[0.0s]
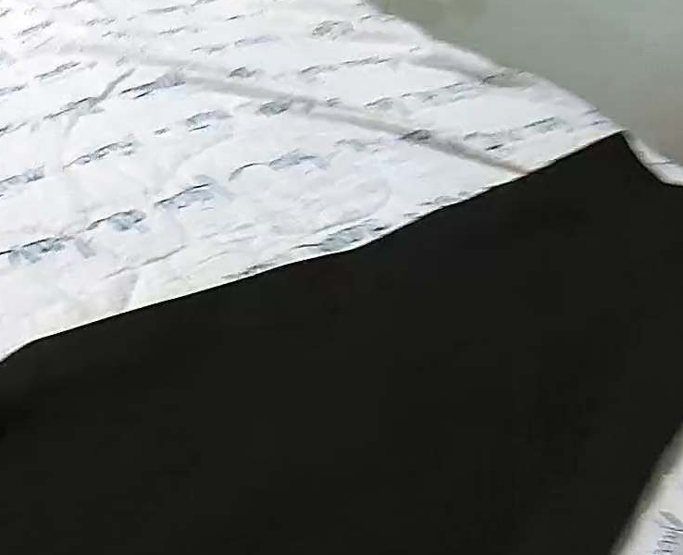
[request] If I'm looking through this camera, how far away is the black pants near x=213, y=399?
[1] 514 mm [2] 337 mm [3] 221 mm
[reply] [3] 221 mm
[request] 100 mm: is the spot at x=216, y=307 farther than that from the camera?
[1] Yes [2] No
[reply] [1] Yes
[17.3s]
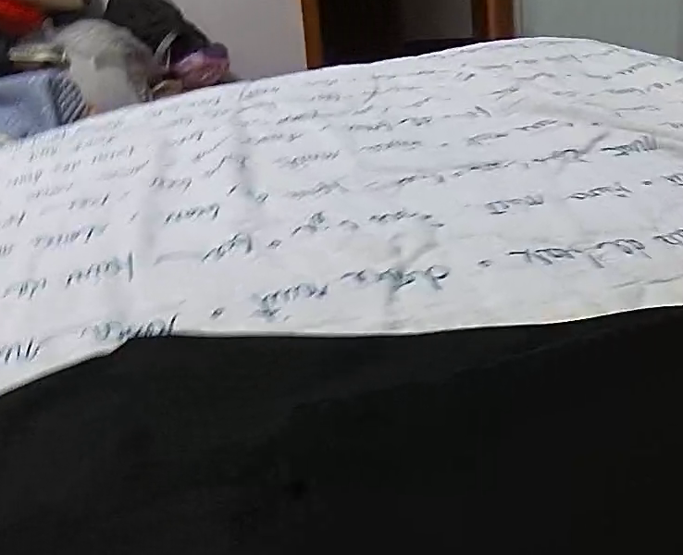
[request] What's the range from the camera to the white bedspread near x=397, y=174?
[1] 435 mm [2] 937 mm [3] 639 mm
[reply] [1] 435 mm
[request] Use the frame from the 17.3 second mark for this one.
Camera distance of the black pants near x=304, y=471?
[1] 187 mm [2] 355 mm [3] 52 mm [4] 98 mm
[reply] [1] 187 mm
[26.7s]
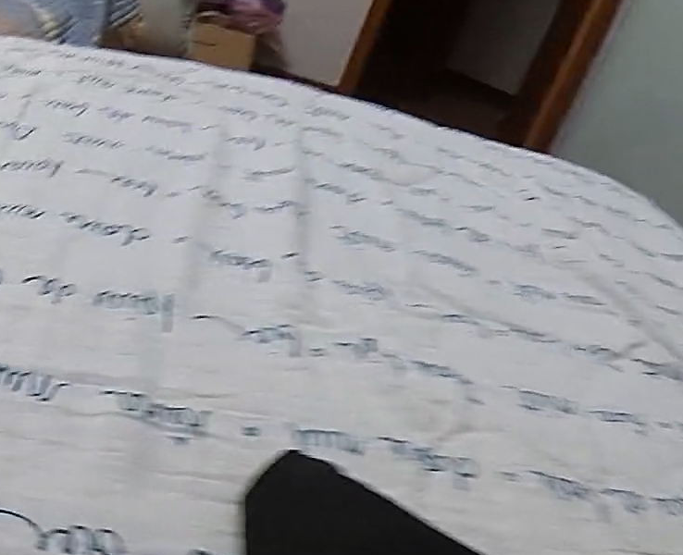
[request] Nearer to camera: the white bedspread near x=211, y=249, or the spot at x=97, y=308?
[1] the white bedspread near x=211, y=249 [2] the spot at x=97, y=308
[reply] [2] the spot at x=97, y=308
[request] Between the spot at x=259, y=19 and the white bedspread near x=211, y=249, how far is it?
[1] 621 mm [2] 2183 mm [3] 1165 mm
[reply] [2] 2183 mm
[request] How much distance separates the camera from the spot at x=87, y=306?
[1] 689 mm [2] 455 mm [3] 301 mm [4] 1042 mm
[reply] [3] 301 mm
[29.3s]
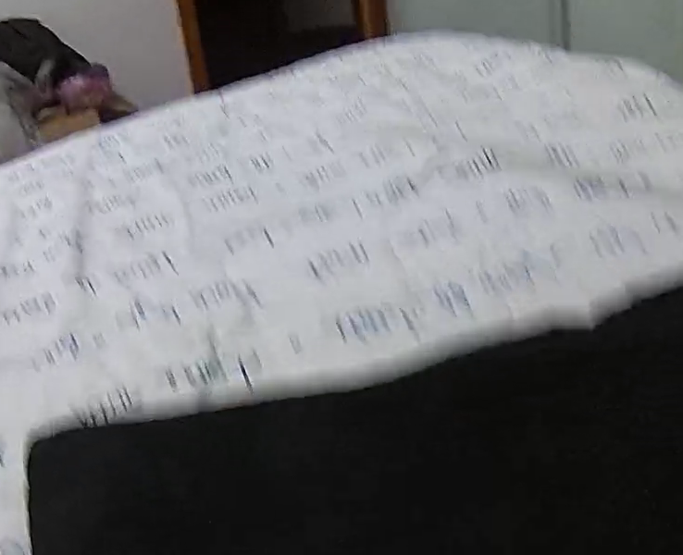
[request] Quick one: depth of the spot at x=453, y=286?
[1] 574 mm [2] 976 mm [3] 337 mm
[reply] [3] 337 mm
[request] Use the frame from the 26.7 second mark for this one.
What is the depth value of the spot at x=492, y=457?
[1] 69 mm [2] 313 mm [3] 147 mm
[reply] [2] 313 mm
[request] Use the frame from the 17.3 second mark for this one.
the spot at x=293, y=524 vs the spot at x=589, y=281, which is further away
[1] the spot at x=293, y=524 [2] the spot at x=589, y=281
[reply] [2] the spot at x=589, y=281
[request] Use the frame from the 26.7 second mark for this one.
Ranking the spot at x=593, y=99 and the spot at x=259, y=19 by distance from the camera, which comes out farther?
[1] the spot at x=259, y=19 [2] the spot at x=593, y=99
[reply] [1] the spot at x=259, y=19
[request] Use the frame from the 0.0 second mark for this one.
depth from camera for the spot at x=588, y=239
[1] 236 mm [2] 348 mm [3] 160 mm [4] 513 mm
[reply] [2] 348 mm
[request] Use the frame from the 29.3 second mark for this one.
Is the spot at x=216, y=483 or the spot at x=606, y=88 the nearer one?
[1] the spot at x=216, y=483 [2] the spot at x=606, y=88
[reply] [1] the spot at x=216, y=483
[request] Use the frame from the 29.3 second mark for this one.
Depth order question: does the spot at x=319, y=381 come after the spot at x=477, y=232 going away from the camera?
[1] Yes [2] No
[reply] [2] No
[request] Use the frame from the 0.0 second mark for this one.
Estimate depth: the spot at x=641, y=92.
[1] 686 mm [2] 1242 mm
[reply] [1] 686 mm
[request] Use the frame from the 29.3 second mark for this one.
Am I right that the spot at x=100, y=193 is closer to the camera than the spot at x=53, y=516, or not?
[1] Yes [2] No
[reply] [2] No
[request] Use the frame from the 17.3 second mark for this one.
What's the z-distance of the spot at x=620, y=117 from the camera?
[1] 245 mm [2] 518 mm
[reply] [2] 518 mm
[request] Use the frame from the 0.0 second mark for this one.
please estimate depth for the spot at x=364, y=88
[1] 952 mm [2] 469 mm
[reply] [2] 469 mm
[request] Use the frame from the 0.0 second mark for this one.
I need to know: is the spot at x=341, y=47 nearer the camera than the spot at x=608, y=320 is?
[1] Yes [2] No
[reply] [2] No
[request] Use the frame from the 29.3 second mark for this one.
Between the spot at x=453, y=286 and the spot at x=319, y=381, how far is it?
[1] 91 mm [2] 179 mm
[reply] [1] 91 mm
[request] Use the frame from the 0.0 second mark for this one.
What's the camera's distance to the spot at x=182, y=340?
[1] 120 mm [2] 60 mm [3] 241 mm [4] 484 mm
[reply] [3] 241 mm
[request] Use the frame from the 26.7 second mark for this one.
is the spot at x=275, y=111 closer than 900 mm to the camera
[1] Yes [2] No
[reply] [1] Yes
